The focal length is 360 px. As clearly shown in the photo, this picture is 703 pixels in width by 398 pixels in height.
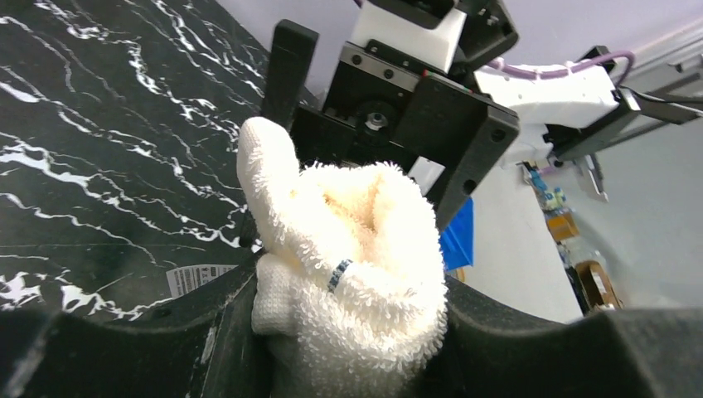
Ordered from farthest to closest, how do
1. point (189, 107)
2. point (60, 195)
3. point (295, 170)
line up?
point (189, 107) → point (60, 195) → point (295, 170)

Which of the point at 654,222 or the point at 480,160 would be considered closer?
the point at 480,160

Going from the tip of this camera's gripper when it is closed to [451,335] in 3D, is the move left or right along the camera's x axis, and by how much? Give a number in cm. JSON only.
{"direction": "right", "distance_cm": 2.4}

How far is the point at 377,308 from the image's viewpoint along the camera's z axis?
76mm

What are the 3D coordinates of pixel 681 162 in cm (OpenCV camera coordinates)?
(191.7, -22.5, 201.9)

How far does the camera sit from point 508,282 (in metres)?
2.24

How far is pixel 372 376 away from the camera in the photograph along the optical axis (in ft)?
0.25

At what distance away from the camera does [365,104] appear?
0.22m

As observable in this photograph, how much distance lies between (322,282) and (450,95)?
0.15m

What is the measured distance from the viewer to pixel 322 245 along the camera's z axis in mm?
86

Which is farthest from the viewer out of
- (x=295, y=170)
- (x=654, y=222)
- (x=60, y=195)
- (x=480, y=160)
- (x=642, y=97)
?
(x=654, y=222)

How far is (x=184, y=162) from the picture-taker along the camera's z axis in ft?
1.31

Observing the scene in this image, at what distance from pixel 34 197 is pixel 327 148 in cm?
23.1

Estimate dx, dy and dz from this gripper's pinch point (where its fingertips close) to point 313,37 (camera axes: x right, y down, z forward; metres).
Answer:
(-0.014, -0.102, 0.032)

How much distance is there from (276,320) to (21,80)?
350 mm

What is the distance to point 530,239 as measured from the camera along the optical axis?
2288mm

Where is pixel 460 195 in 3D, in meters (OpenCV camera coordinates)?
(0.067, -0.004, 0.209)

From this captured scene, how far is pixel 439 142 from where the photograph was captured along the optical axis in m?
0.22

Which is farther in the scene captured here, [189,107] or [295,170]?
[189,107]

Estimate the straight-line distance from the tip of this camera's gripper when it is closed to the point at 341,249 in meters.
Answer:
0.06

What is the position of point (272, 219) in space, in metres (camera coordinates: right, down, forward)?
(-0.019, 0.004, 0.093)

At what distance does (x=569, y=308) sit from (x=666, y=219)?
74.6cm

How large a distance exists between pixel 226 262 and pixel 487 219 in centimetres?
236.2

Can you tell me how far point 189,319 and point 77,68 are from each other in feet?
1.25

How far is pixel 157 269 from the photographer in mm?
329

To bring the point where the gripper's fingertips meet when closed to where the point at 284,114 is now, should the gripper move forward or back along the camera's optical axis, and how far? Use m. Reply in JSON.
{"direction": "forward", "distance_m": 0.051}
